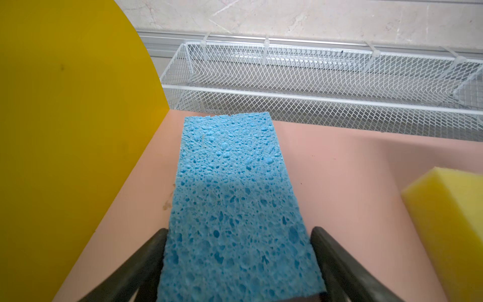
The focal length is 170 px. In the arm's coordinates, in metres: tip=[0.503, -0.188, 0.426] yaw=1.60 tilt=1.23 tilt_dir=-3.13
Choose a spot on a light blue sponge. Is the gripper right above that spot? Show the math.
Light blue sponge: pixel (230, 182)
Going straight down, the gripper lands at: (241, 240)
Error right in the picture ≈ -0.006 m
Error up in the picture ≈ 0.024 m
Picture right, in the arm's axes = (cos(yaw), sin(yaw)) = (cos(1.60), sin(1.60)) = (-0.029, 1.000)
Picture up, in the arm's axes = (-sin(yaw), cos(yaw)) = (-1.000, -0.029)
Move = error right × picture right + error up × picture up = -0.006 × (-0.029, 1.000) + 0.024 × (-1.000, -0.029) = (-0.024, -0.007) m
Goal = tip + move = (0.503, -0.188) + (-0.024, -0.007) = (0.479, -0.195) m
Length of the move = √((-0.024)² + (-0.007)²) = 0.025 m
Lined up (within 0.02 m)? 0.025 ≥ 0.02, so no
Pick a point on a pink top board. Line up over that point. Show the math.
Pink top board: pixel (339, 162)
Going straight down, the gripper lands at: (241, 240)
Error right in the picture ≈ 0.080 m
Error up in the picture ≈ 0.055 m
Picture right, in the arm's axes = (cos(yaw), sin(yaw)) = (cos(1.60), sin(1.60)) = (-0.029, 1.000)
Picture up, in the arm's axes = (-sin(yaw), cos(yaw)) = (-1.000, -0.029)
Move = error right × picture right + error up × picture up = 0.080 × (-0.029, 1.000) + 0.055 × (-1.000, -0.029) = (-0.057, 0.078) m
Goal = tip + move = (0.503, -0.188) + (-0.057, 0.078) = (0.446, -0.110) m
Length of the move = √((-0.057)² + 0.078²) = 0.097 m
Already lined up (within 0.02 m)? 0.097 ≥ 0.02, so no
